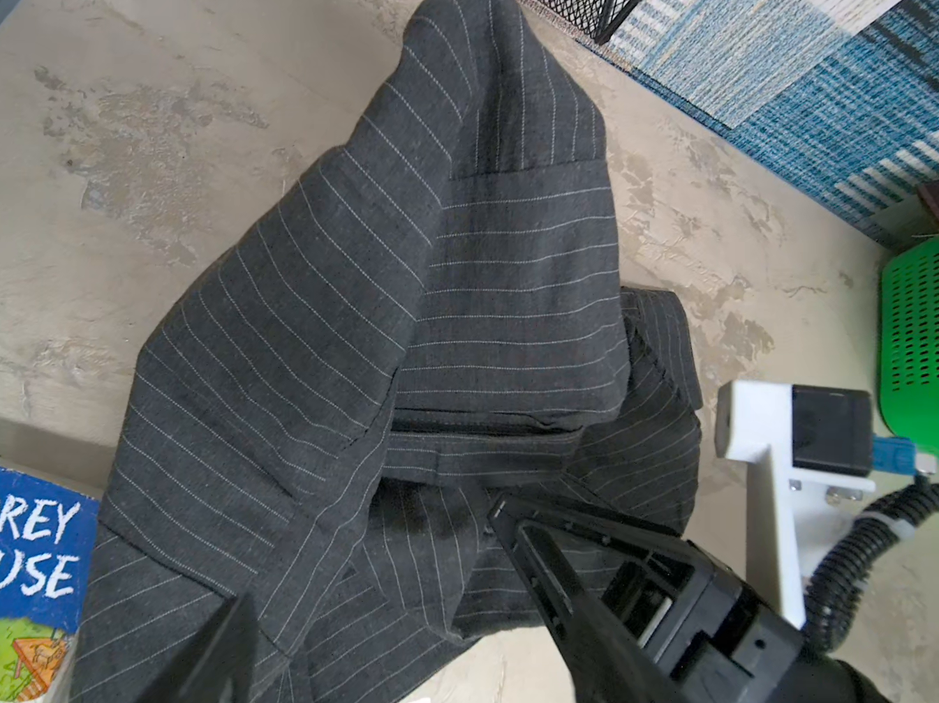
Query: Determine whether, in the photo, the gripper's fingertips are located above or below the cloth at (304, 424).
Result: below
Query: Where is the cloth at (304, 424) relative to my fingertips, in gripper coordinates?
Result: 1.7 inches left, 0.9 inches down, 4.0 inches forward
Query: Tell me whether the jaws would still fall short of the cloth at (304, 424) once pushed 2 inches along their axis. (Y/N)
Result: Y
